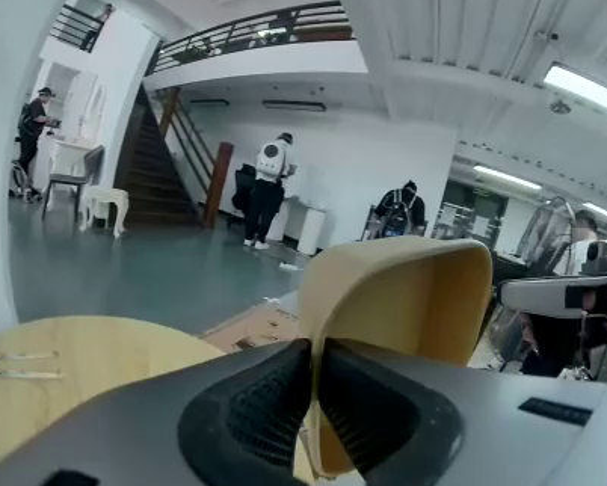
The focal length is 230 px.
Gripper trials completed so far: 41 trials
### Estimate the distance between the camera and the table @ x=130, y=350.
0.37 metres

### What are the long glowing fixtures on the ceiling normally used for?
Lighting the room.

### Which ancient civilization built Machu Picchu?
Machu Picchu was built by the Inca civilization.

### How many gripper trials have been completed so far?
So far, 41 trials have been completed.

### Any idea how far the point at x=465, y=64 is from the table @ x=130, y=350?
3.12 metres

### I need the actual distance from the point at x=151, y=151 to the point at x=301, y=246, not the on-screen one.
2.91 metres

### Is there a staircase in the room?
Yes, there is.

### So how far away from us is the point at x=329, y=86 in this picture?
3.04 metres

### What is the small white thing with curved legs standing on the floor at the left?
It is a stool.

